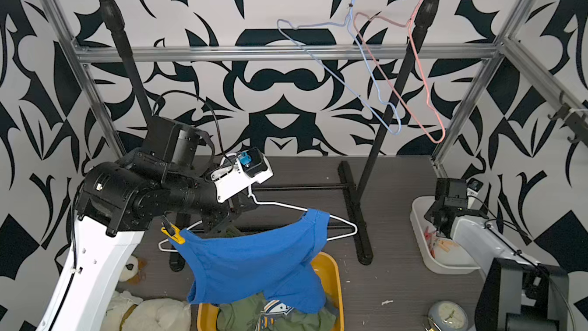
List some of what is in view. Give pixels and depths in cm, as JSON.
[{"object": "pink wire hanger", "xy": [433, 110], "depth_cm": 113.4}, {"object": "small round alarm clock", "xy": [445, 319], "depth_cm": 81.9}]
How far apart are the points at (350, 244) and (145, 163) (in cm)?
74.8
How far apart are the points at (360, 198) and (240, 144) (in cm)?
47.7
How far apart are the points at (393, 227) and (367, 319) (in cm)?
30.7
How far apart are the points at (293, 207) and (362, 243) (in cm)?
46.6
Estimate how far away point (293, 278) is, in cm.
78.6
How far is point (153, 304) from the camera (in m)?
0.79
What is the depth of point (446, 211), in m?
0.70
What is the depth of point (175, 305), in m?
0.80
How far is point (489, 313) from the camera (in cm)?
48.6
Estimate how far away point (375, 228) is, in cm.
102.2
